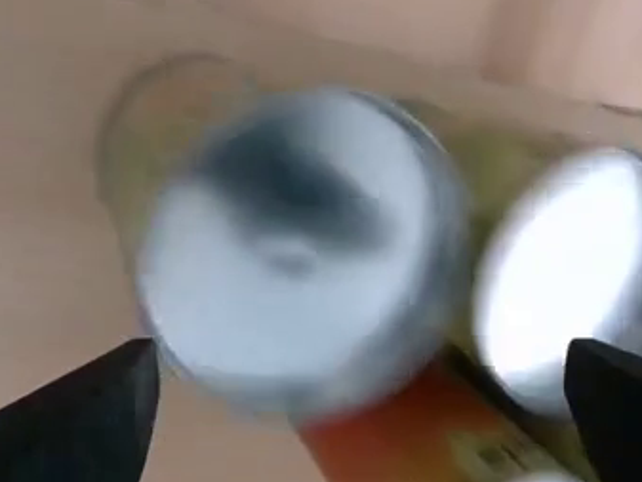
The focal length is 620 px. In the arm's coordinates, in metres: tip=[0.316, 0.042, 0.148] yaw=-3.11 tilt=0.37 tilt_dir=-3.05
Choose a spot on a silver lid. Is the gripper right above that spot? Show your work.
Silver lid: pixel (300, 263)
Going straight down, the gripper lands at: (327, 311)
Offset right in the picture ≈ -0.006 m
Offset up in the picture ≈ 0.011 m
Picture right, in the arm's axes = (cos(yaw), sin(yaw)) = (cos(-3.11), sin(-3.11)) = (-1.000, -0.032)
Picture up, in the arm's axes = (-sin(yaw), cos(yaw)) = (0.032, -1.000)
Move = offset right · picture right + offset up · picture up = -0.006 · (-1.000, -0.032) + 0.011 · (0.032, -1.000) = (0.006, -0.011) m
New position = tip + move = (0.316, 0.042) + (0.006, -0.011) = (0.322, 0.031) m
Length of the move = √(0.006² + (-0.011)²) = 0.013 m
Lined up (within 0.02 m)? 0.013 < 0.02, so yes
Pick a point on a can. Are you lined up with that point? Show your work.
Can: pixel (591, 244)
Going straight down, the gripper lands at: (327, 311)
Offset right in the picture ≈ 0.073 m
Offset up in the picture ≈ 0.005 m
Picture right, in the arm's axes = (cos(yaw), sin(yaw)) = (cos(-3.11), sin(-3.11)) = (-1.000, -0.032)
Picture up, in the arm's axes = (-sin(yaw), cos(yaw)) = (0.032, -1.000)
Move = offset right · picture right + offset up · picture up = 0.073 · (-1.000, -0.032) + 0.005 · (0.032, -1.000) = (-0.073, -0.007) m
New position = tip + move = (0.316, 0.042) + (-0.073, -0.007) = (0.243, 0.035) m
Length of the move = √((-0.073)² + (-0.007)²) = 0.073 m
Lined up (within 0.02 m)? 0.073 ≥ 0.02, so no
